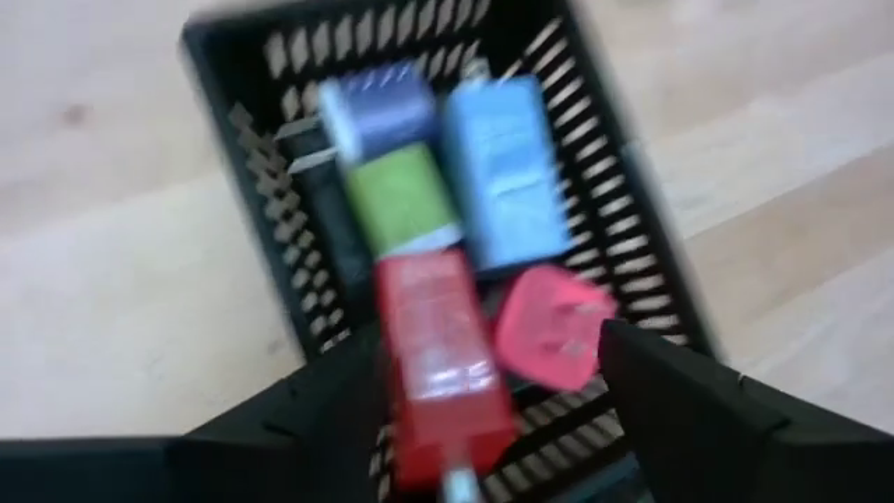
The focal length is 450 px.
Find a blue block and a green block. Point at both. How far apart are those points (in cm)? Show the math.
Blue block: at (497, 144), depth ≈ 13.9 cm
Green block: at (396, 186), depth ≈ 14.3 cm
Difference in the image plane ≈ 3.4 cm
Depth difference = 14.3 - 13.9 = 0.4 cm
Straight-line distance = √(difference in the image plane² + depth difference²) = √(3.4² + 0.4²) = 3.4 cm
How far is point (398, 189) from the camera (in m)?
0.14
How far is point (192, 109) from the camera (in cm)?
16.2
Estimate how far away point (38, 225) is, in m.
0.15
